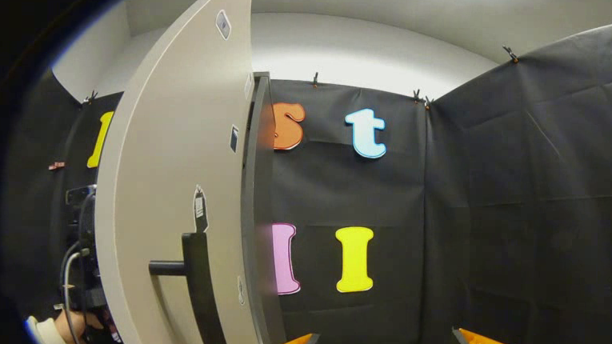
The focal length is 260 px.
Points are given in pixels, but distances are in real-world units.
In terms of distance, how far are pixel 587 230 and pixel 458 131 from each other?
0.63 metres

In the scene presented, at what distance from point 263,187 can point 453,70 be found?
1.59 m

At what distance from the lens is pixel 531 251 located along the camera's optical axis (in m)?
0.43

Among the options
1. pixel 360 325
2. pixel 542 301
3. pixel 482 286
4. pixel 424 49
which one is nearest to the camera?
pixel 542 301

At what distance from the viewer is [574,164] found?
358mm

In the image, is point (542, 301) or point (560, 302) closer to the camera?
point (560, 302)

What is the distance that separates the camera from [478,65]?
1546mm

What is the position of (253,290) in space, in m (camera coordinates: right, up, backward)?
(-0.098, -0.209, -0.374)

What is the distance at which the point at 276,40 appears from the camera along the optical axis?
134.0 cm

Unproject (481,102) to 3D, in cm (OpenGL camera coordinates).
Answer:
(58.1, 31.3, -72.8)

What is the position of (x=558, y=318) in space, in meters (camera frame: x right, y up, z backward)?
(0.571, -0.369, -0.278)

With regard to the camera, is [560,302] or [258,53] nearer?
[560,302]

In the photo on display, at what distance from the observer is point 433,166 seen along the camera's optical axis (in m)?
0.97

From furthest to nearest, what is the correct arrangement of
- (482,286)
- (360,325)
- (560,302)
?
1. (360,325)
2. (482,286)
3. (560,302)

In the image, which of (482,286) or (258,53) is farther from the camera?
(258,53)

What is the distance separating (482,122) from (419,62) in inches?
36.57

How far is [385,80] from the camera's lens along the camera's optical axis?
48.50 inches

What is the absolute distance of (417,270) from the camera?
2.953ft

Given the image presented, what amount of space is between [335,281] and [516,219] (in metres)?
0.68

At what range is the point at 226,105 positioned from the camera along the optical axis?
0.31 m

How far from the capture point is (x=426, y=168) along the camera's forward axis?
40.44 inches

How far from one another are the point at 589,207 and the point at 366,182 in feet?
2.58

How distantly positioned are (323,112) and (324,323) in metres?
0.97
